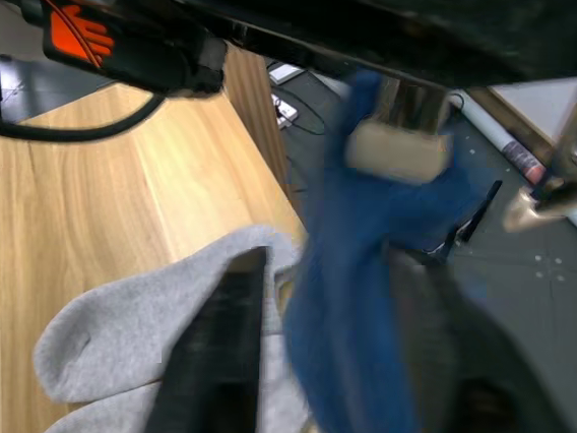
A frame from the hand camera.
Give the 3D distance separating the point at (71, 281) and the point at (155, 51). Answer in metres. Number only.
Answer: 0.290
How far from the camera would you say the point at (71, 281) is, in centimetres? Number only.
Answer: 31.5
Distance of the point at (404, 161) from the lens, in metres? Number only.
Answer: 0.090
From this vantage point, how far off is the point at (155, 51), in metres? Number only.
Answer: 0.078
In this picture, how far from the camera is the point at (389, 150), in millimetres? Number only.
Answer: 90
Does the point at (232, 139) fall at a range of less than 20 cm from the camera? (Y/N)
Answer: N
